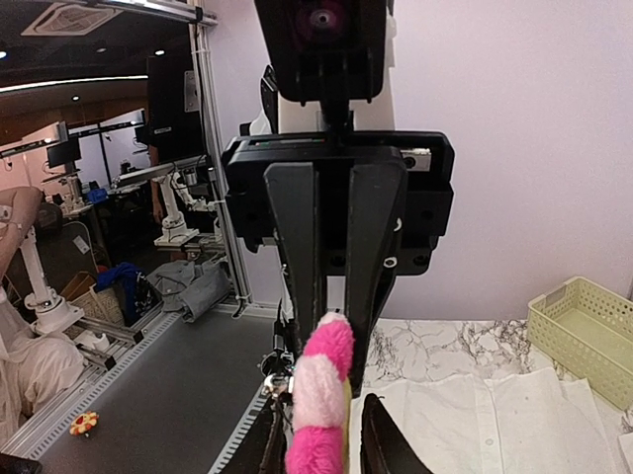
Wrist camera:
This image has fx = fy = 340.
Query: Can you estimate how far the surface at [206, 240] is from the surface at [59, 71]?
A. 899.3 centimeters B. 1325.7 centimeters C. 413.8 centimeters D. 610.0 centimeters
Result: C
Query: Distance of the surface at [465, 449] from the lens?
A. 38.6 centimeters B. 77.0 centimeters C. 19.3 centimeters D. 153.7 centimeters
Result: A
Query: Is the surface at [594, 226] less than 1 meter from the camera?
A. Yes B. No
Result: A
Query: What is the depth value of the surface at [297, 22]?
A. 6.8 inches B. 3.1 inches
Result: B
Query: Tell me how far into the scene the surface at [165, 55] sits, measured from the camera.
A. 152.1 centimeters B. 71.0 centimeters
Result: B
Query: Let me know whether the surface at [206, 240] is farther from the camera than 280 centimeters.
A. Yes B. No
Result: B
